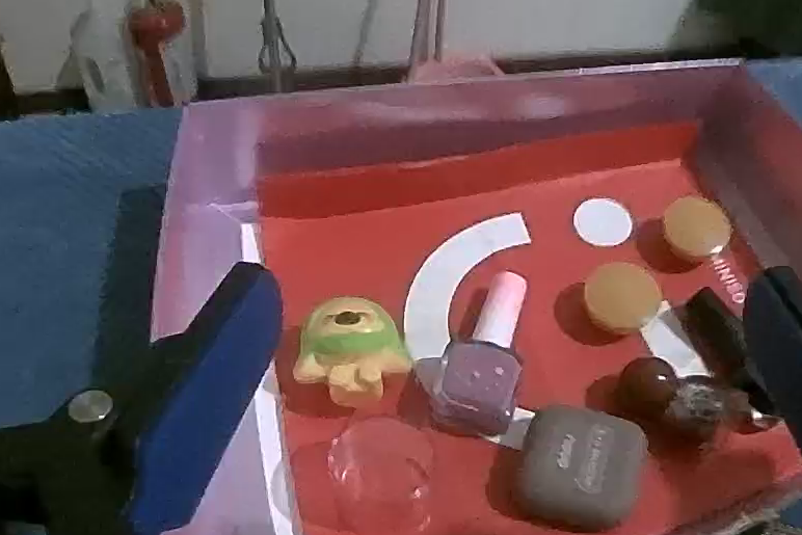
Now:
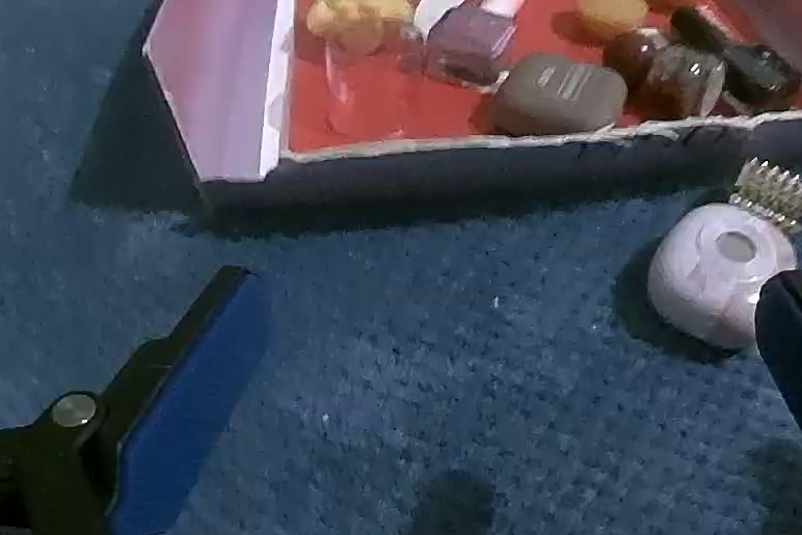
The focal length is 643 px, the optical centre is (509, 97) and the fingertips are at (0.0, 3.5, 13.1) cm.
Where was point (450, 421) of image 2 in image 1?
out of view
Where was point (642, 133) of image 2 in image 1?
out of view
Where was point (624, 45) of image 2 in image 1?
[639, 374]
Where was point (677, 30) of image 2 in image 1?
[692, 316]
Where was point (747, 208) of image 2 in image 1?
out of view
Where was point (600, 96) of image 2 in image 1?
[621, 469]
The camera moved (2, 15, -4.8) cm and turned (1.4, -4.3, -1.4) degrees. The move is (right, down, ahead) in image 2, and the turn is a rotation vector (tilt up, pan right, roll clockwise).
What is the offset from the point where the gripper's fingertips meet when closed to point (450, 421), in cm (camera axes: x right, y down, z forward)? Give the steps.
In image 1: out of view, so can't triangulate
Depth by eye ≈ 16.0 cm
Right of the camera ≈ -1.6 cm
Down from the camera ≈ 8.9 cm
Offset = (right, down, depth) - fingertips = (-1.6, 8.9, 16.0) - (0.0, 3.5, 13.1) = (-1.6, 5.4, 2.9) cm
If I closed now, would that point be between the fingertips? no
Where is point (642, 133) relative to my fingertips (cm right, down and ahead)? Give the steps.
In image 1: out of view, so can't triangulate
Depth by eye ≈ 20.9 cm
Right of the camera = (x - centre x) · depth / focal length = (642 - 509) · 20.9 / 643 = 4.3 cm
Down from the camera = (y - centre y) · depth / focal length = (133 - 97) · 20.9 / 643 = 1.2 cm
Offset = (right, down, depth) - fingertips = (4.3, 1.2, 20.9) - (0.0, 3.5, 13.1) = (4.3, -2.3, 7.8) cm
If I closed now, would that point be between the fingertips? no
